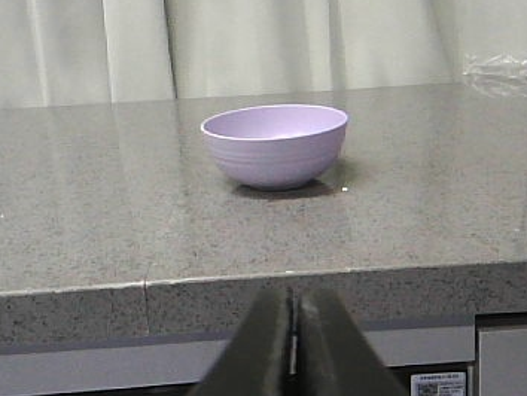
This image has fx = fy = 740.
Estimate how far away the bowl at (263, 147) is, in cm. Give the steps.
Actual size ~ 11.4 cm
Edge pixels: (207, 147), (340, 147)
Size in pixels = 340 - 207 = 133 px
Distance from the camera = focal length * actual size / size in pixels = 740 * 11.4 / 133 = 63.4 cm
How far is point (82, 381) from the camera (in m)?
0.525
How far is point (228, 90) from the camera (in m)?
1.115
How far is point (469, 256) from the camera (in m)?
0.501
